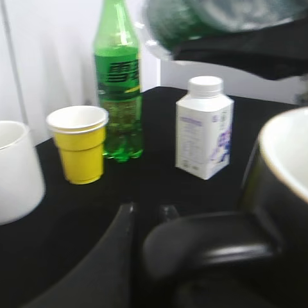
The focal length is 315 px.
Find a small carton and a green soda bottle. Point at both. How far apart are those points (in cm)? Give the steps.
Small carton: at (204, 131), depth ≈ 38.3 cm
Green soda bottle: at (116, 84), depth ≈ 40.5 cm
Gap in the image plane ≈ 12.4 cm
Depth gap = 40.5 − 38.3 = 2.2 cm
Total distance = √(gap in the image plane² + depth gap²) = √(12.4² + 2.2²) = 12.6 cm
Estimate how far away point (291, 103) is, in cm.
65.4
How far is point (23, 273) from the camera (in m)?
0.28
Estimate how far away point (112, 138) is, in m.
0.45
